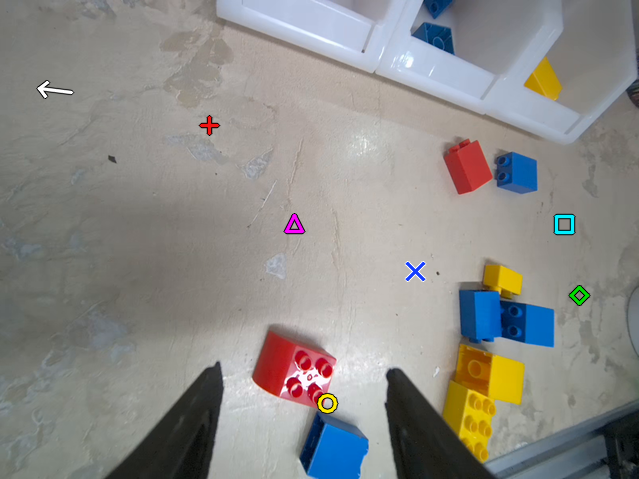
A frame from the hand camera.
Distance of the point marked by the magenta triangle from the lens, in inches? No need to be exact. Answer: 8 inches
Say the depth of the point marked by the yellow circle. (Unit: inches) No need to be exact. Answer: 8 inches
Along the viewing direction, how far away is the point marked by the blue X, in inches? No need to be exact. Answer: 10 inches
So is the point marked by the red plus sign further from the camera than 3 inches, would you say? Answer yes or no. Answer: yes
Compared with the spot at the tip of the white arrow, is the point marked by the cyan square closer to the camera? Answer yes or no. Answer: no
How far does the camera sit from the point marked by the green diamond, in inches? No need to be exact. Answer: 13 inches
